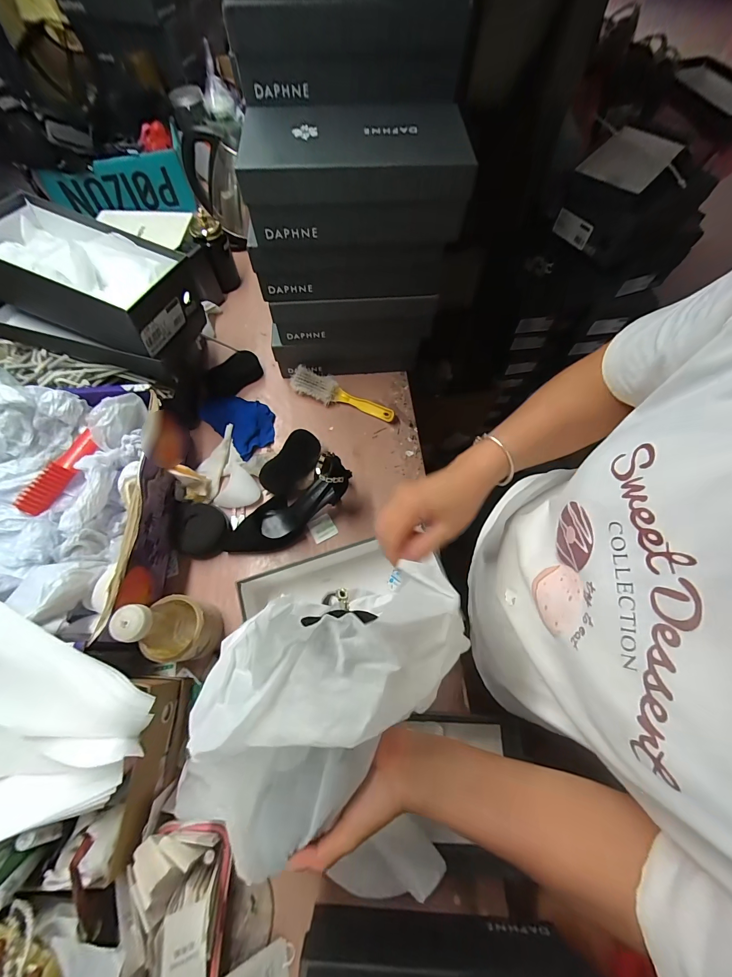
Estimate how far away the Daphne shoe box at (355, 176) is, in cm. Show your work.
Opposite edges: (236, 175), (476, 172)
Actual size ≈ 34.1 cm
Size in the image = √((476 - 236)² + (175 - 172)²) = 240 px
Focal length ≈ 350 px
Distance from the camera = focal length · actual size / size in the image = 350 · 34.1 / 240 = 49.7 cm
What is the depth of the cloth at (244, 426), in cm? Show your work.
Opposite edges: (217, 398), (268, 447)
Actual size ≈ 14.3 cm
Size in the image = √((268 - 217)² + (447 - 398)²) = 71 px
Distance from the camera = focal length · actual size / size in the image = 350 · 14.3 / 71 = 70.5 cm
